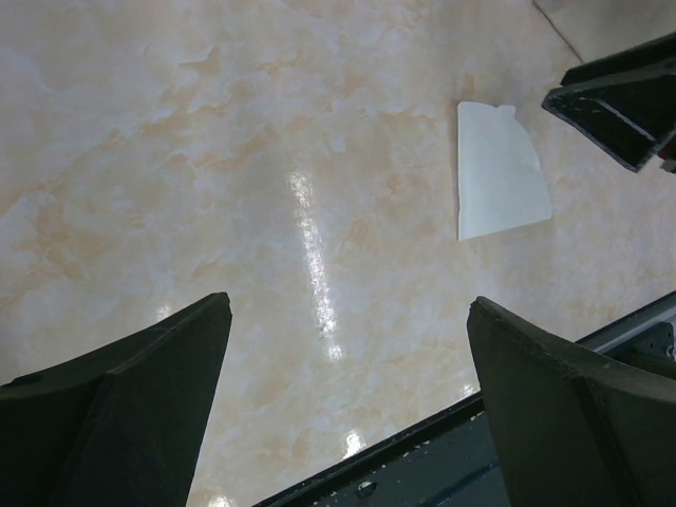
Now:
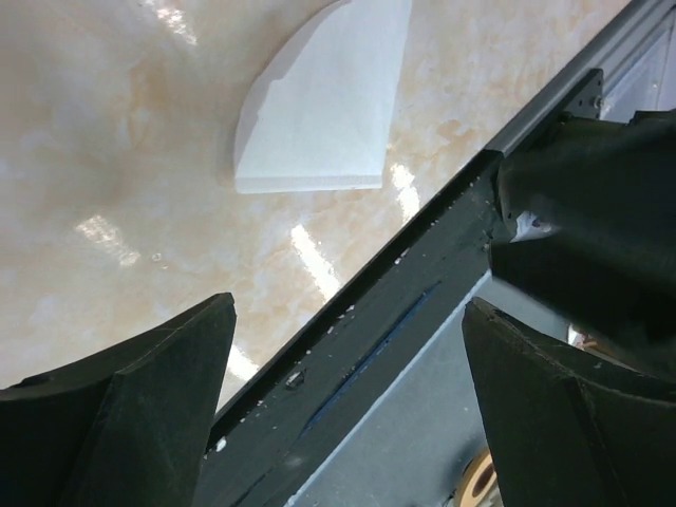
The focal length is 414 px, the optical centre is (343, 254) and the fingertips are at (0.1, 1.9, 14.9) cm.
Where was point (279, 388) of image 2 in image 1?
[352, 488]
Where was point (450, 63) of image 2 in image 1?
[536, 278]
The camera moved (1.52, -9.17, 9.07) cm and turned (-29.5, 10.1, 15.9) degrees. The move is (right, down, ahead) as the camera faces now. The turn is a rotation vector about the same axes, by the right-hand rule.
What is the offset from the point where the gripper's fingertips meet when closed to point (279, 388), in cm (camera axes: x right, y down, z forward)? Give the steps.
Same point in image 1: (352, 488)
Lens distortion: small
Without the rotation = (352, 488) rotated by (29.5, -10.1, -15.9) degrees = (310, 256)
Shift in y = 256 - 388 = -132 px
Pixels from centre = 256 - 254 = 2 px
Depth = (focal length · move down - pixels from centre · move ahead) / shift = (414 · (-9.17) - 2 · 9.07) / (-132) = (-3796.38 - 18.14) / (-132) = -3814.52 / (-132) = 28.9 cm
Right of the camera = (x - centre x) · depth / focal length = (279 - 343) · 28.9 / 414 = -4.5 cm
Down from the camera = (y - centre y) · depth / focal length = (388 - 254) · 28.9 / 414 = 9.4 cm
Offset = (right, down, depth) - fingertips = (-4.5, 9.4, 28.9) - (0.1, 1.9, 14.9) = (-4.6, 7.5, 14.0) cm
Would the fingertips close on that exact spot? no
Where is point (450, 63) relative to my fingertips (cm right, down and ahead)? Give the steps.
Same point in image 1: (536, 278)
Lens distortion: small
Without the rotation = (536, 278) rotated by (29.5, -10.1, -15.9) degrees = (441, 8)
Shift in y = 8 - 63 = -55 px
Pixels from centre = 8 - 254 = -246 px
Depth = (focal length · move down - pixels from centre · move ahead) / shift = (414 · (-9.17) - (-246) · 9.07) / (-55) = (-3796.38 - (-2231.22)) / (-55) = -1565.16 / (-55) = 28.5 cm
Right of the camera = (x - centre x) · depth / focal length = (450 - 343) · 28.5 / 414 = 7.4 cm
Down from the camera = (y - centre y) · depth / focal length = (63 - 254) · 28.5 / 414 = -13.1 cm
Offset = (right, down, depth) - fingertips = (7.4, -13.1, 28.5) - (0.1, 1.9, 14.9) = (7.3, -15.0, 13.6) cm
Would the fingertips close on that exact spot? no
